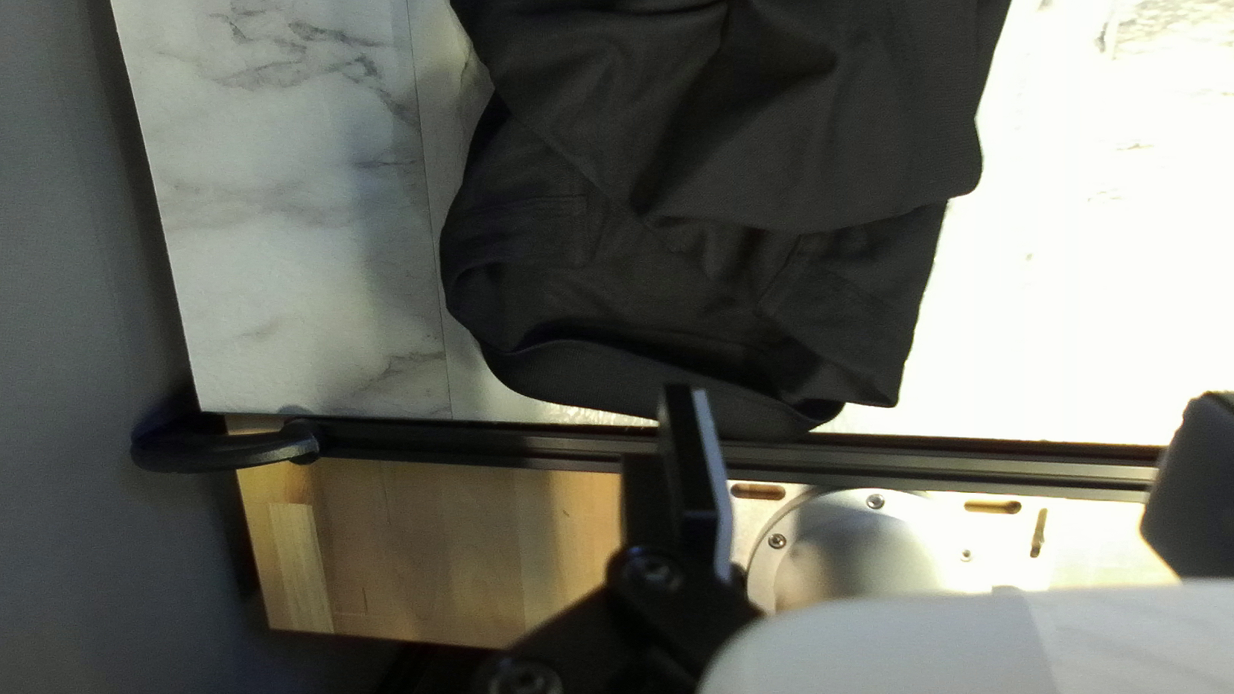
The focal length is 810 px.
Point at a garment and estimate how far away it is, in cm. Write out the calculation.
Position in the image: (724, 152)
Opposite edges: (447, 219), (941, 219)
Size in the image = 941 - 447 = 494 px
True size ~ 21.5 cm
Depth = focal length * true size / size in the image = 810 * 21.5 / 494 = 35.3 cm
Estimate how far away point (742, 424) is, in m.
0.39
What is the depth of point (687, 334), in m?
0.40
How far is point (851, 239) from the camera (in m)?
0.35
